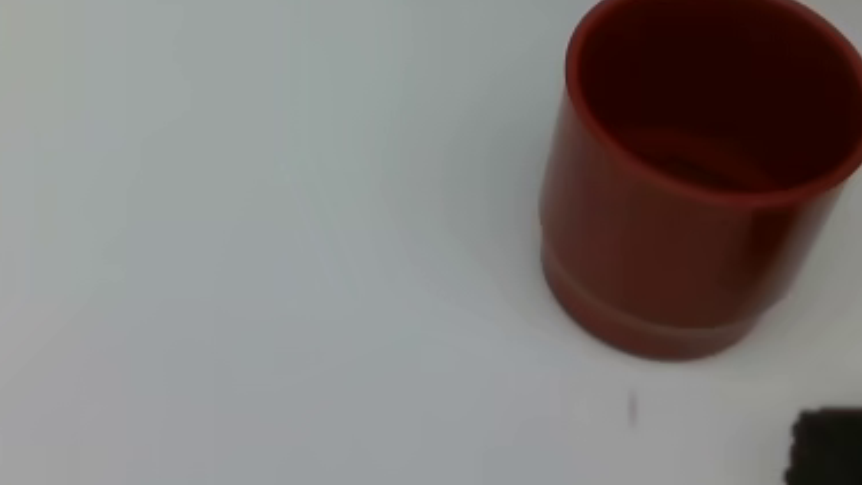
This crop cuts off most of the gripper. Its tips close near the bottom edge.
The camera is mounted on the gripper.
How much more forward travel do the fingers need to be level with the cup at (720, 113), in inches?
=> 11.3 inches
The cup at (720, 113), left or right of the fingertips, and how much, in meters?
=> right by 0.130 meters
